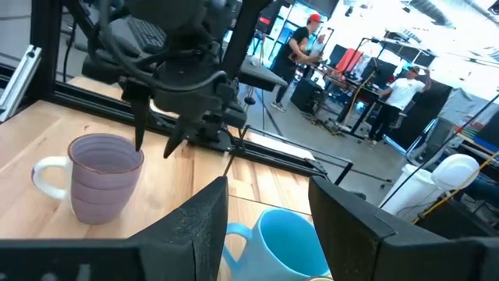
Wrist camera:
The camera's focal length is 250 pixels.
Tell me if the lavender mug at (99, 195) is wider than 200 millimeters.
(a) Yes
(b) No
b
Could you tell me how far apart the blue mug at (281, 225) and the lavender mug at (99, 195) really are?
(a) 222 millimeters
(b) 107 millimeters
a
